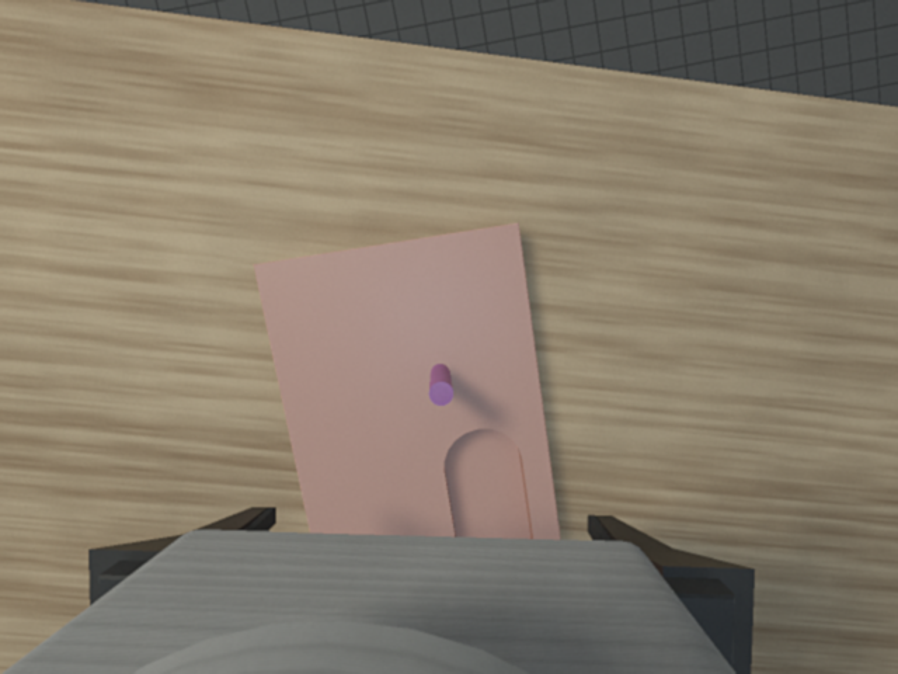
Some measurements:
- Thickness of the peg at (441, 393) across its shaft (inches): 0.3 inches
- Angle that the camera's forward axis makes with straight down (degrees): 7 degrees
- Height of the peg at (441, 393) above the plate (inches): 1.3 inches
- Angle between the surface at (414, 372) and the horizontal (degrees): 0 degrees
